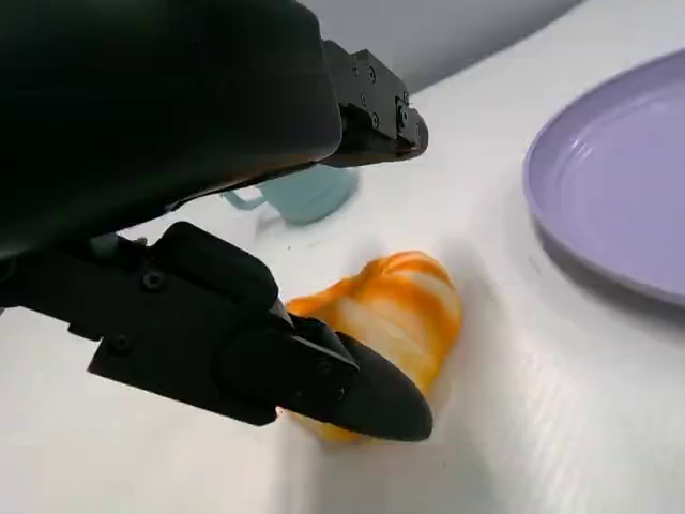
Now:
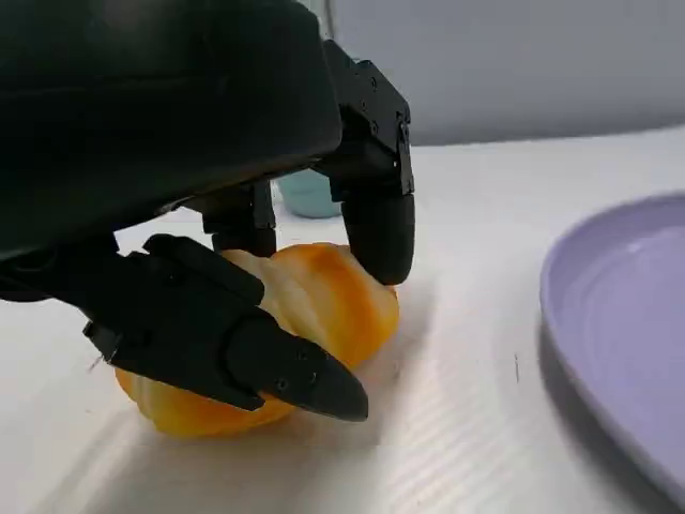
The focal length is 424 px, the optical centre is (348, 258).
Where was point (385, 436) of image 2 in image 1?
[472, 347]
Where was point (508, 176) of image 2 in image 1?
[456, 113]
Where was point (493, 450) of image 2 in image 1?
[545, 324]
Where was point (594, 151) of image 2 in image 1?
[513, 63]
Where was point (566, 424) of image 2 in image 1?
[582, 288]
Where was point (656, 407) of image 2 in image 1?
[632, 252]
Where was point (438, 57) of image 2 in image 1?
[352, 31]
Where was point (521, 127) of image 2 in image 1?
[444, 61]
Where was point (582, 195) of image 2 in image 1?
[521, 109]
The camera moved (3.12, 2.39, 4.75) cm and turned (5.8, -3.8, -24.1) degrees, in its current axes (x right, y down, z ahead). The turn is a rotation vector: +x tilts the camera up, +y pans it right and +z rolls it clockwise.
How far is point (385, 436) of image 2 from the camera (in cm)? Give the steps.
Same point in image 1: (472, 347)
Lens distortion: small
With the camera's turn undone = (472, 347) rotated by (-5.8, 3.8, 24.1) degrees = (448, 446)
Parallax in x = 448 − 385 = 63 px
Pixels from centre = 448 − 348 = 100 px
Depth = (focal length × move right − pixels from centre × move ahead) / parallax = (424 × 3.12 − 100 × 4.75) / 63 = (1322.88 − 475) / 63 = 847.88 / 63 = 13.5 cm
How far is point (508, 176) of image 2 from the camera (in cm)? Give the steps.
Same point in image 1: (456, 113)
Lens distortion: small
With the camera's turn undone = (456, 113) rotated by (-5.8, 3.8, 24.1) degrees = (524, 217)
Parallax in y = 217 − 176 = 41 px
Pixels from centre = 217 − 258 = -41 px
Depth = (focal length × move down − pixels from centre × move ahead) / parallax = (424 × 2.39 − (-41) × 4.75) / 41 = (1013.36 − (-194.75)) / 41 = 1208.11 / 41 = 29.5 cm
